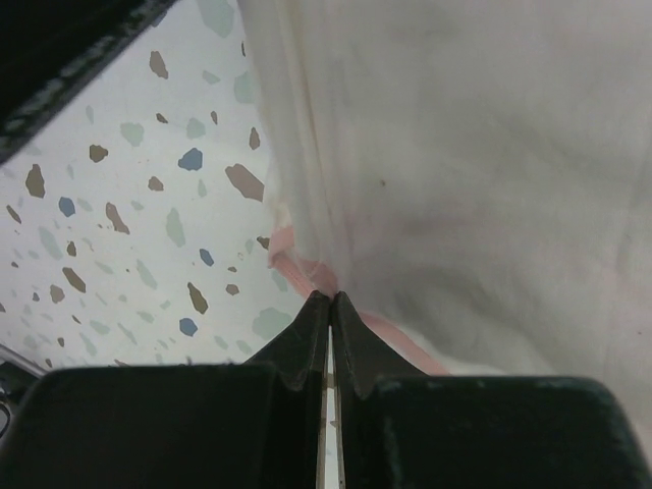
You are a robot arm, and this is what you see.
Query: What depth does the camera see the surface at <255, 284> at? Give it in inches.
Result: Roughly 7.7 in.
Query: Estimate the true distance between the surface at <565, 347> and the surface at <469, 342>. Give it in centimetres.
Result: Roughly 3.6 cm.
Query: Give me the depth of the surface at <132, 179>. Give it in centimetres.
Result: Roughly 19.8 cm.
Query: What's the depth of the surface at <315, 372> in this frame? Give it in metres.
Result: Roughly 0.079 m.
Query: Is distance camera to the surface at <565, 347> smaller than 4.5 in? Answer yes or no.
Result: No.
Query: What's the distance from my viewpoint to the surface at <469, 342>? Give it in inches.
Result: Roughly 6.6 in.
